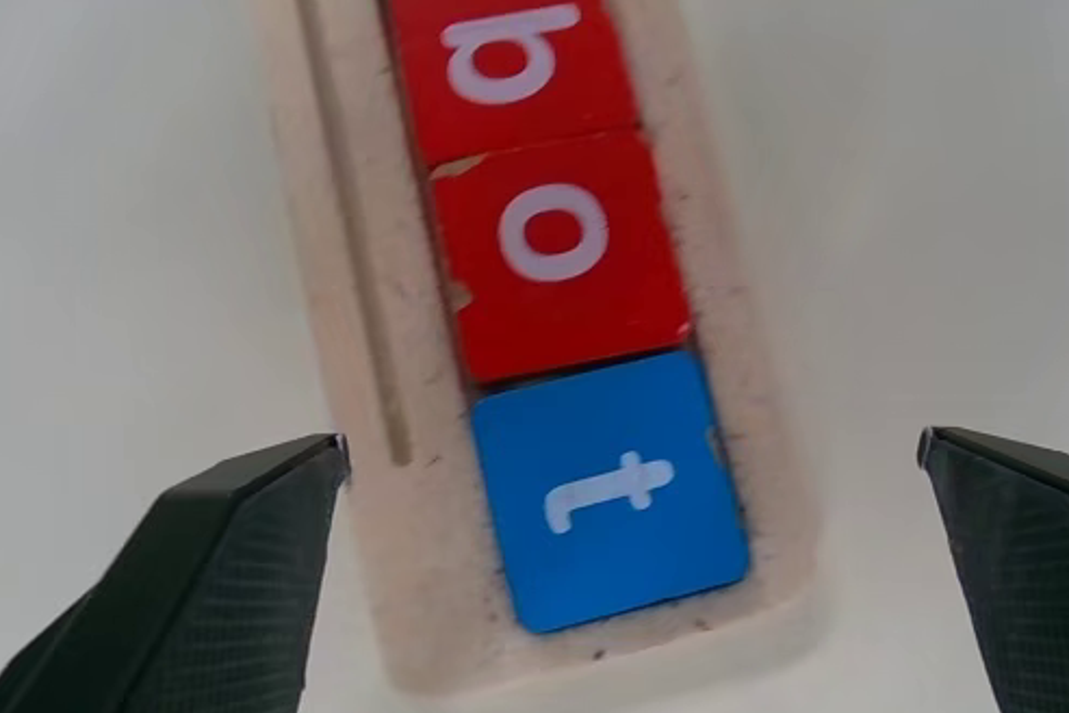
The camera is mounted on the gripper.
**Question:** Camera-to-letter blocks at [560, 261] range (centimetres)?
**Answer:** 11.8 centimeters

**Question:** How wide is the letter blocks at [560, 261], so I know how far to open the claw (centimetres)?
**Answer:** 3.1 centimeters

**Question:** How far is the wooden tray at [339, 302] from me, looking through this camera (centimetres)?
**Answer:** 12.4 centimeters

